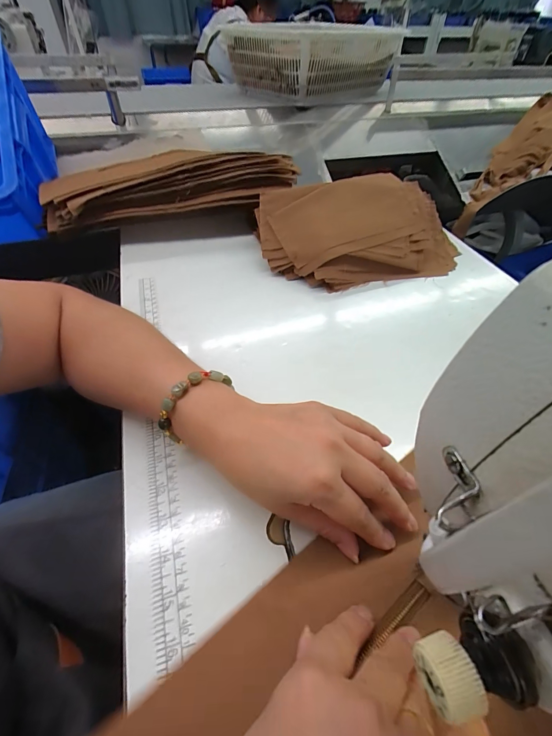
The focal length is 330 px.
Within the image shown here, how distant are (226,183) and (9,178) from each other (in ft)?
1.003

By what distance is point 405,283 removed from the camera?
1.494 feet

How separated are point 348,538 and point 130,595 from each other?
14.9 cm

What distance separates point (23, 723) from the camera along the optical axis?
24.8 cm

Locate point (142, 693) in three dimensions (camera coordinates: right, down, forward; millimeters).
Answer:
(-76, 184, 184)

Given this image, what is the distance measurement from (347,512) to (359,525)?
0.015 meters

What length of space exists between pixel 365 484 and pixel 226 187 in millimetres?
463

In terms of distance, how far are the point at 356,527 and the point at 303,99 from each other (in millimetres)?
982

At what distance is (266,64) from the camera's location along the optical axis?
0.777 metres

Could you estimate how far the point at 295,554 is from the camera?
9.16 inches

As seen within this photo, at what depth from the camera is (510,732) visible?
0.177 metres

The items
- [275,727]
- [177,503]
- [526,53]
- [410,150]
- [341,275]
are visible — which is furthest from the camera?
[526,53]

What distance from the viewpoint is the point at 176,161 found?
0.496m

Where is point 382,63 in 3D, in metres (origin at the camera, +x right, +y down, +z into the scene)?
(0.289, -0.828, 0.885)

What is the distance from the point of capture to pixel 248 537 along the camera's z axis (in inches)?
9.41

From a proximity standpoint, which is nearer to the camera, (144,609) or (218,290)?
(144,609)

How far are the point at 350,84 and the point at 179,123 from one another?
18.89 inches

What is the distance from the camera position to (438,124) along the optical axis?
934mm

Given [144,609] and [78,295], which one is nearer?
[144,609]

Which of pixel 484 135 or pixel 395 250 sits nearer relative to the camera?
pixel 395 250

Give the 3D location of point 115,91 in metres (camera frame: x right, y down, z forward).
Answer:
(-0.340, -0.588, 0.692)

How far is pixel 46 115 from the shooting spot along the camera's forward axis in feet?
2.249

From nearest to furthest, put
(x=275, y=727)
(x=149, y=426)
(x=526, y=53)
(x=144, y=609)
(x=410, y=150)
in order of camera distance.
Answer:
(x=275, y=727), (x=144, y=609), (x=149, y=426), (x=410, y=150), (x=526, y=53)
